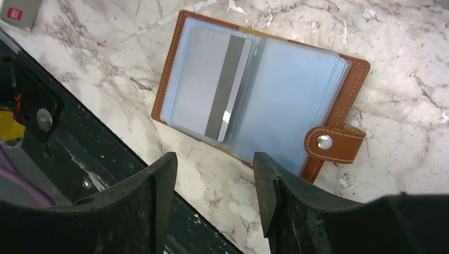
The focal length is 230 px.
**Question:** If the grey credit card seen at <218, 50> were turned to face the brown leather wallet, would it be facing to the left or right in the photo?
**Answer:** right

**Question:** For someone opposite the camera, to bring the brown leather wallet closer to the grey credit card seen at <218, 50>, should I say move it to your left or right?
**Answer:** right

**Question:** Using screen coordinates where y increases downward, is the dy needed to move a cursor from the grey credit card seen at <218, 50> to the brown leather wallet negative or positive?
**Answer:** positive

